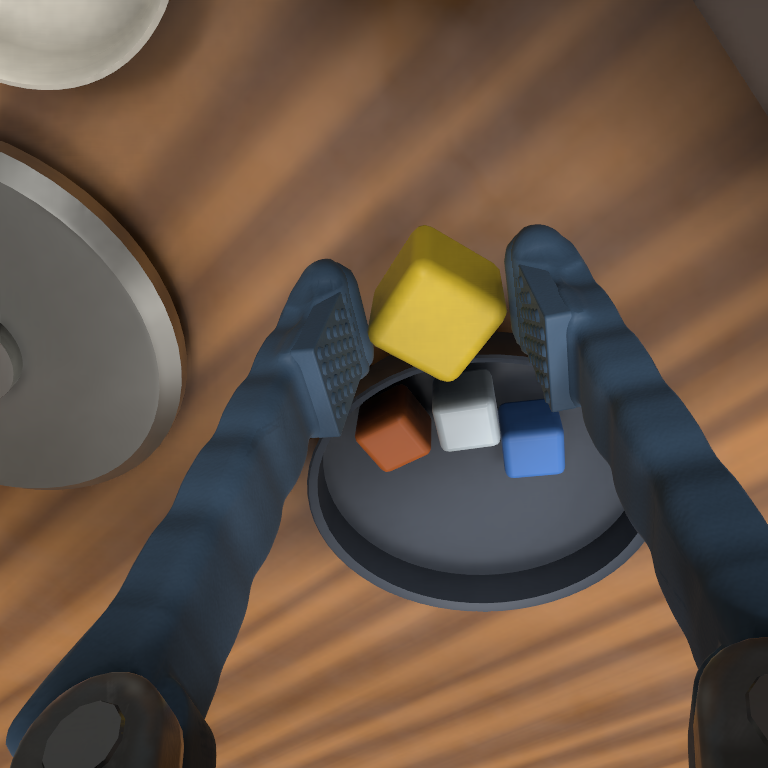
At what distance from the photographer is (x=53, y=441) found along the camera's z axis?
1.060 ft

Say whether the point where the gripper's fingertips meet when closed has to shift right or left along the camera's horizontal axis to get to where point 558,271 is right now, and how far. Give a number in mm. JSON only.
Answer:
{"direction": "right", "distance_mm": 26}

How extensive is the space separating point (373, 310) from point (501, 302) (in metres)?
0.034

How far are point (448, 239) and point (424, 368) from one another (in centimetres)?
3.5

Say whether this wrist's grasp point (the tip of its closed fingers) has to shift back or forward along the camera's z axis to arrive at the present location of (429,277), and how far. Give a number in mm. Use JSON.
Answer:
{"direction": "back", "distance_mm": 19}

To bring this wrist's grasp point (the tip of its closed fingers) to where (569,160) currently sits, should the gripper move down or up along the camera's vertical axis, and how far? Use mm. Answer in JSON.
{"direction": "up", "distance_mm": 64}

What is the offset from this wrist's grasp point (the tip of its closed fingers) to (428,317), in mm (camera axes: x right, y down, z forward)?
(-3, 6, -13)

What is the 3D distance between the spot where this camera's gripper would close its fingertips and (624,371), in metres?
0.068

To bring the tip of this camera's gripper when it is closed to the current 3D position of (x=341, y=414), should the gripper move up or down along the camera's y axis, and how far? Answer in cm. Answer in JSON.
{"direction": "down", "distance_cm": 2.9}

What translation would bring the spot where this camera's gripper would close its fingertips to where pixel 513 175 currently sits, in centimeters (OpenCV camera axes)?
(3.7, -6.0, 8.3)

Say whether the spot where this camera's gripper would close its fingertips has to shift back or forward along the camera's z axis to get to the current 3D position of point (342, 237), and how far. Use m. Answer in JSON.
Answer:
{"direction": "forward", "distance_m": 0.103}

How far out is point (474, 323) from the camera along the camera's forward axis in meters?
0.162

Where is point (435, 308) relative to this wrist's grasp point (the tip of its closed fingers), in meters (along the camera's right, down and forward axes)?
(-0.001, 0.004, -0.015)

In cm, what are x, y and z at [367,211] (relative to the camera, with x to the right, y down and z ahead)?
(-0.7, -7.1, 27.0)

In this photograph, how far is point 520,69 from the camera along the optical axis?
236mm

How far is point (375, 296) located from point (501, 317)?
3.7 cm

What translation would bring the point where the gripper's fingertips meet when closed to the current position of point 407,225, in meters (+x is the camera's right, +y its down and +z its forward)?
(-0.004, -0.044, 0.098)

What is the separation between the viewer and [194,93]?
24.8 cm

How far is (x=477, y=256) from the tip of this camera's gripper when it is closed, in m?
0.017

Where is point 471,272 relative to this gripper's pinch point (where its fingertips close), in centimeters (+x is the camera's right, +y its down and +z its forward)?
(0.8, -0.6, -1.0)
